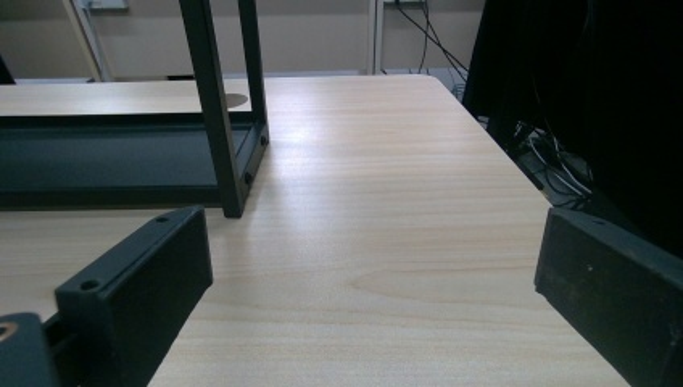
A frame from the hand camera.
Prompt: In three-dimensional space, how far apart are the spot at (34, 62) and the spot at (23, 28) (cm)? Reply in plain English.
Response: About 11 cm, straight-line.

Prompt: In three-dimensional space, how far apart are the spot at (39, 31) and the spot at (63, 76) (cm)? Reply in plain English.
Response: About 15 cm, straight-line.

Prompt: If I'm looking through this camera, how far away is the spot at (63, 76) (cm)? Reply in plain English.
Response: Estimated at 125 cm.

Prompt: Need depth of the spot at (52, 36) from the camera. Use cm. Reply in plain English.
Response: The camera is 117 cm from the spot at (52, 36).

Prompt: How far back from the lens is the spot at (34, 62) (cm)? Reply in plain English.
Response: 121 cm.

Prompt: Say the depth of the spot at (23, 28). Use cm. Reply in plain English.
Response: It's roughly 115 cm from the lens.

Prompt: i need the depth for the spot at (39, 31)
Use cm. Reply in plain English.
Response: Roughly 116 cm from the viewpoint.

